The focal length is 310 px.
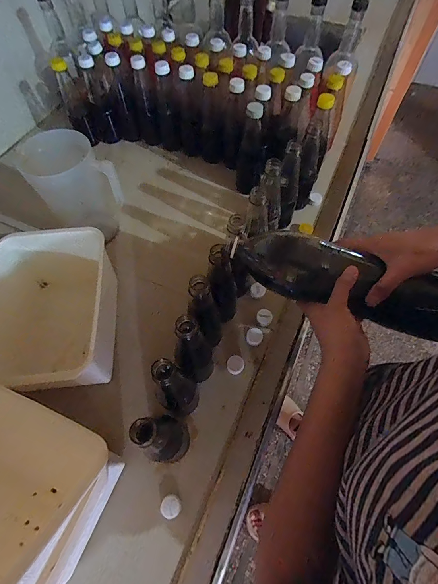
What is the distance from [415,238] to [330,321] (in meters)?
0.142

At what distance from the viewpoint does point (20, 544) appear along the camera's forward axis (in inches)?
14.42

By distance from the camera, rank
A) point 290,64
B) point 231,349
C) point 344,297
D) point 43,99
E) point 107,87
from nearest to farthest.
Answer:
point 344,297 → point 231,349 → point 290,64 → point 107,87 → point 43,99

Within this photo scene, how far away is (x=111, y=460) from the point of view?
18.79 inches

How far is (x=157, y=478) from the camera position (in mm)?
487

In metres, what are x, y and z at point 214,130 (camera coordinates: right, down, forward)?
(-0.011, -0.397, 0.750)

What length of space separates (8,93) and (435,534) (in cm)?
117.9

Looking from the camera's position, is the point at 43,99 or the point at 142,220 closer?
the point at 142,220

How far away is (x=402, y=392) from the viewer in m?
0.298

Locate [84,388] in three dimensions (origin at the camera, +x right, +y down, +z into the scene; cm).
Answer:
(-23.6, 16.8, 53.4)

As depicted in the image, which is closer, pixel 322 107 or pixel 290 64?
pixel 322 107

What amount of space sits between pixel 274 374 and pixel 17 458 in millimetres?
430

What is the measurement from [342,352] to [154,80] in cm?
75.3

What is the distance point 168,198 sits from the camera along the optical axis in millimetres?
772

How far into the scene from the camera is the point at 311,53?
737mm

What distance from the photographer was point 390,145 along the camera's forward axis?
207.8 cm

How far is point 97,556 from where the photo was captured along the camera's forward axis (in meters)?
0.428

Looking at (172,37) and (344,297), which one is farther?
(172,37)

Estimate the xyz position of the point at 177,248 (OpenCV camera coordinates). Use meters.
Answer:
(-0.094, -0.101, 0.700)

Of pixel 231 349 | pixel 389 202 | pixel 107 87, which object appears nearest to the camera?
pixel 231 349

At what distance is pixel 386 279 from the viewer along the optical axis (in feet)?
1.204

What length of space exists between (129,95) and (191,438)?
31.87 inches

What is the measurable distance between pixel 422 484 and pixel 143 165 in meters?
0.851
